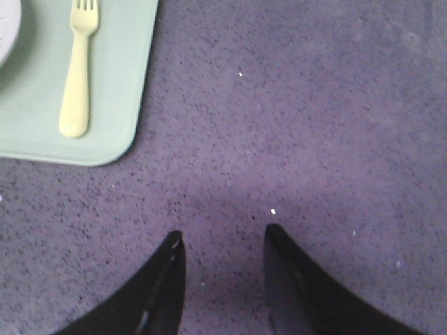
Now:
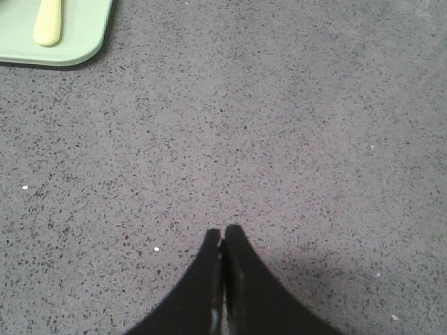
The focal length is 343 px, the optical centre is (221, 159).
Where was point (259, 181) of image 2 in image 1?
hidden
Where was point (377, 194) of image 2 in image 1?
hidden
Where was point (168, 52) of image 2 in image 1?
[201, 144]
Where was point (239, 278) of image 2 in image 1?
on the gripper
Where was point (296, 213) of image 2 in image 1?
out of view
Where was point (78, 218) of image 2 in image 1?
out of view
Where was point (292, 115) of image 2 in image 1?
[325, 227]
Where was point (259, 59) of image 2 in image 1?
[294, 155]
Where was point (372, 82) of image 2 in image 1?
[406, 186]
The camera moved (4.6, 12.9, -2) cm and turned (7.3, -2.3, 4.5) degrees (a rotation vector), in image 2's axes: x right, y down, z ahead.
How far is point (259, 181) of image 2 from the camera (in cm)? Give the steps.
Match in image 1: hidden, so can't triangulate
Depth by eye ~ 27.3 cm
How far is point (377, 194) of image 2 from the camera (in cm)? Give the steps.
Match in image 1: hidden, so can't triangulate
Depth by eye ~ 27.9 cm
